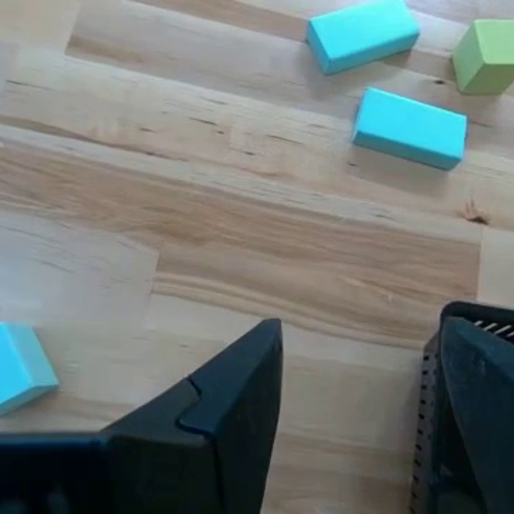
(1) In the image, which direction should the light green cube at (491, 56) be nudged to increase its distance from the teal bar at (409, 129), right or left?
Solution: right
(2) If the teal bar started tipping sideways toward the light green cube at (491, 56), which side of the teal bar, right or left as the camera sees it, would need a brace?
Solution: right
